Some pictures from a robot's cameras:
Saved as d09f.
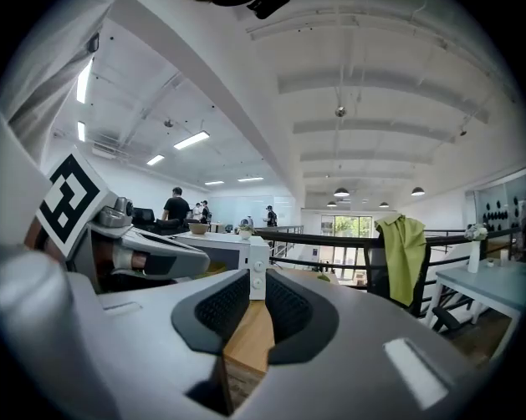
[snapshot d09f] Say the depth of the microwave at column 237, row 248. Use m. 0.51m.
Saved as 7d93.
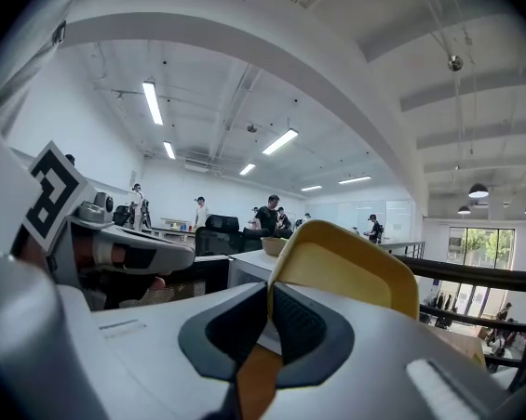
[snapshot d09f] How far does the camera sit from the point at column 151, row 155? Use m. 4.18m.
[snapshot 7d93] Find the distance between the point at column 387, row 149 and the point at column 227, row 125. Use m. 3.69m.
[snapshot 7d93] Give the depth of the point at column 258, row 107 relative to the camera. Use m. 2.88m.
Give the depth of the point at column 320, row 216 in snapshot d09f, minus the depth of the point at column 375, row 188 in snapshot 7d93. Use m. 1.71m.
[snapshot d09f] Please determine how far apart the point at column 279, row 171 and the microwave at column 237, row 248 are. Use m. 2.33m.
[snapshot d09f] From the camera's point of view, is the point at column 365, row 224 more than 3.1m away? Yes.
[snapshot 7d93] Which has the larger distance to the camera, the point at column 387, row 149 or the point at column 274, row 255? The point at column 387, row 149.
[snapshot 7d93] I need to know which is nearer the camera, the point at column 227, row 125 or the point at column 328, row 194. The point at column 227, row 125.
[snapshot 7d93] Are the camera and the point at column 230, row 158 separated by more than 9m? No.
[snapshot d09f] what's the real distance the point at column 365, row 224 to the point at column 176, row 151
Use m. 9.30m.
